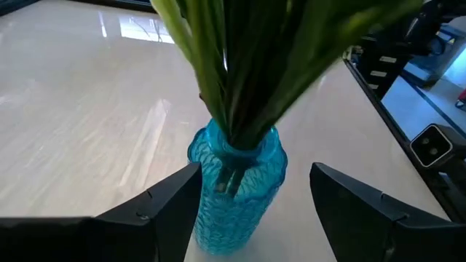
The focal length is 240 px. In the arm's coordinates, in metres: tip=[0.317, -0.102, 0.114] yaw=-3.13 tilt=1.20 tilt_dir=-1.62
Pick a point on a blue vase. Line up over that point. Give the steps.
Blue vase: pixel (234, 191)
Going straight down, the gripper lands at: (256, 174)
Offset right in the picture ≈ -0.008 m
Offset up in the picture ≈ -0.001 m
Picture right, in the arm's axes = (cos(yaw), sin(yaw)) = (cos(-3.13), sin(-3.13)) = (-1.000, -0.012)
Picture up, in the arm's axes = (-sin(yaw), cos(yaw)) = (0.012, -1.000)
Move = offset right * picture right + offset up * picture up = -0.008 * (-1.000, -0.012) + (-0.001) * (0.012, -1.000) = (0.008, 0.001) m
New position = tip + move = (0.317, -0.102) + (0.008, 0.001) = (0.325, -0.101) m
Length of the move = sqrt(0.008^2 + 0.001^2) = 0.008 m
Lined up to begin with (within 0.02 m)? 0.008 < 0.02, so yes
